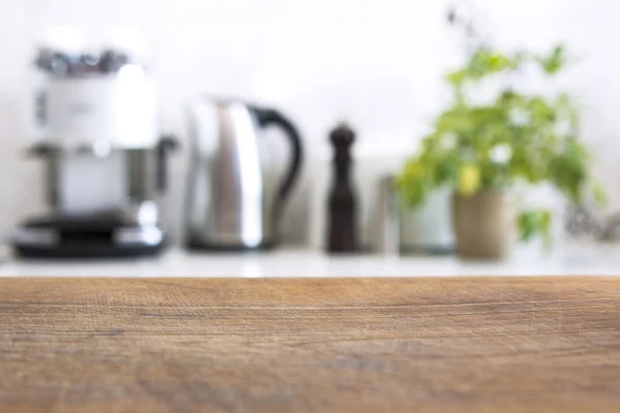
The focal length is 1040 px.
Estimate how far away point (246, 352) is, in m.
1.025
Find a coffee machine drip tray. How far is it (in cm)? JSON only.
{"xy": [88, 236], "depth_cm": 158.2}
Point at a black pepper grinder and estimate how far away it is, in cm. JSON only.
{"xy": [342, 195], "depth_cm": 169.2}
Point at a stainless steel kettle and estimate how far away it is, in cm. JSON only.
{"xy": [234, 176], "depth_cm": 169.4}
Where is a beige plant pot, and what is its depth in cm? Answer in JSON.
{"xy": [484, 225], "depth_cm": 158.6}
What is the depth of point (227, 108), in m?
1.701
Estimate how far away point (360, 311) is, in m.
1.109
